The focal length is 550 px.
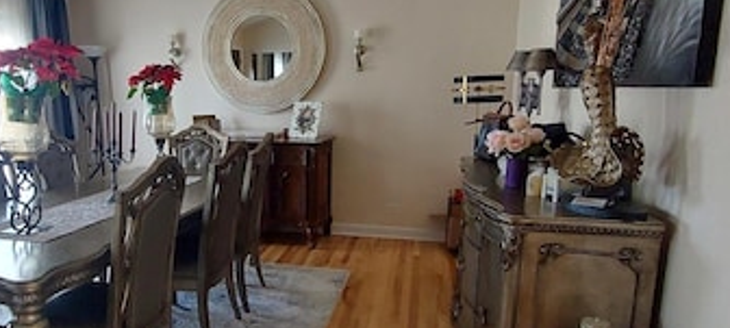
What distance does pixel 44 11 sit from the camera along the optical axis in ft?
14.2

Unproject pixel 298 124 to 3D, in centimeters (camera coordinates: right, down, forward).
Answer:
(-56, -31, 443)

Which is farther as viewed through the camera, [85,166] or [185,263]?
[85,166]

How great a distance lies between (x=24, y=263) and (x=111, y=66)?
143 inches

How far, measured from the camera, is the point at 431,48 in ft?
14.5

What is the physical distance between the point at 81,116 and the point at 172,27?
47.1 inches

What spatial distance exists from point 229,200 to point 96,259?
3.02 ft

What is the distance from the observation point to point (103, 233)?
191cm

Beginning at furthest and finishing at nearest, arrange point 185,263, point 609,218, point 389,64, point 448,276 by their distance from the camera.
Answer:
point 389,64 → point 448,276 → point 185,263 → point 609,218

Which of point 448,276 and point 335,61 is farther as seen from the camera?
point 335,61

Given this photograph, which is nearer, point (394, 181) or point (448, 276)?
point (448, 276)

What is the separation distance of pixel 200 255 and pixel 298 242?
204 cm

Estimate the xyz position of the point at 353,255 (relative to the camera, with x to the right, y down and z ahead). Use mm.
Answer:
(-120, 687, 4147)

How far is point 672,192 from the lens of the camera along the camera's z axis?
69.8 inches

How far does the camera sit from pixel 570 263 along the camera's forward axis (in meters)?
1.72

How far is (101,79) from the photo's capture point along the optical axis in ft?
15.5

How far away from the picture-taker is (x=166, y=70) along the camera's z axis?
122 inches

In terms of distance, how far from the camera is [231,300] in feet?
9.30

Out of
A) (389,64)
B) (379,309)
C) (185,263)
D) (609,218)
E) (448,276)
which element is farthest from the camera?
(389,64)

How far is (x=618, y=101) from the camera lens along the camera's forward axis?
2248 millimetres

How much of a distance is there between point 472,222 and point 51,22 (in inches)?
160

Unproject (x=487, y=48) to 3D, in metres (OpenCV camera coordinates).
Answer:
(0.86, -0.85, 4.38)

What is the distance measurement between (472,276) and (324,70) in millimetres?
2740
